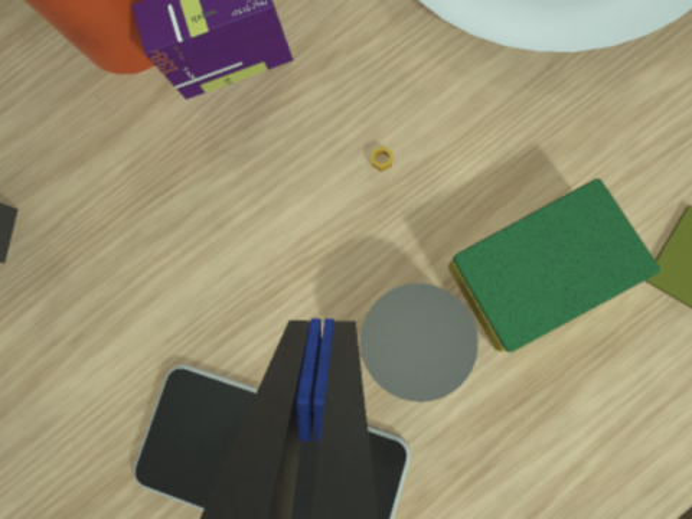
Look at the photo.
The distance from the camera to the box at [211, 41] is 28.9cm.
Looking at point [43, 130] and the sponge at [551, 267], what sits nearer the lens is the sponge at [551, 267].
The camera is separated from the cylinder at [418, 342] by 25.7cm.
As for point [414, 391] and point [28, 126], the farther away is point [28, 126].
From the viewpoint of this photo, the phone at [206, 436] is 28.9cm away.
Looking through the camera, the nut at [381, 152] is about 31.0cm away.
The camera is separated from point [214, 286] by 31.2cm.
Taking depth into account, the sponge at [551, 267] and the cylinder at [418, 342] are 8.0cm apart.
